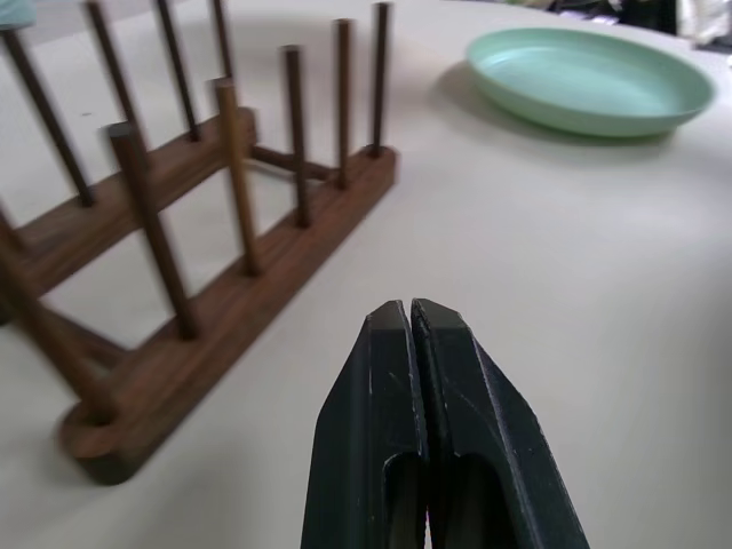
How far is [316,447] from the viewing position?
0.07m

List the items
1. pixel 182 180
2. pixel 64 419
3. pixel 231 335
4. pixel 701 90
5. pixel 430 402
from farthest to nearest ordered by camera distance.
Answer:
pixel 701 90 > pixel 182 180 > pixel 231 335 > pixel 64 419 > pixel 430 402

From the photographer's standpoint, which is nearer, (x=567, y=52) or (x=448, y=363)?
(x=448, y=363)

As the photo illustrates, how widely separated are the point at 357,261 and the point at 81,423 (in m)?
0.13

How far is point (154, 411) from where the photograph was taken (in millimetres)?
140

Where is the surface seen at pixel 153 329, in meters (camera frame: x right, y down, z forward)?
(-0.087, 0.022, 0.184)

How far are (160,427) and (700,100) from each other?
0.41m

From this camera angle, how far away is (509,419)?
65mm

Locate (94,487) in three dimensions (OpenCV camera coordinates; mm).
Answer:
(-85, 67, 140)

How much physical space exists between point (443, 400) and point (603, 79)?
0.43 metres

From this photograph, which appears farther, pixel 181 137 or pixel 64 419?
pixel 181 137

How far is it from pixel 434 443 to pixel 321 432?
16mm

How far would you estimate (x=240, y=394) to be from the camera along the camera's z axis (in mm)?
169

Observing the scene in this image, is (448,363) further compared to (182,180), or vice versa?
(182,180)

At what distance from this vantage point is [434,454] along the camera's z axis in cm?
6.3

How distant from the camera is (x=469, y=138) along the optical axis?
313 mm

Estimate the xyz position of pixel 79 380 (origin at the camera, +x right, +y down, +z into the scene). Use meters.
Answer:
(-0.077, 0.028, 0.121)

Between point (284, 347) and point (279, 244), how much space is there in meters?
0.04

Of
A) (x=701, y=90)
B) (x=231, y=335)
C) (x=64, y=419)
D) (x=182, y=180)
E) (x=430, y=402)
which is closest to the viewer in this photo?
(x=430, y=402)

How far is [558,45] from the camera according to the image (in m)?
0.43

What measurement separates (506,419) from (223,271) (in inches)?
5.56

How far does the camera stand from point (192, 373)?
0.15 m

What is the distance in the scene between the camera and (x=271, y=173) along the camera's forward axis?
0.880ft
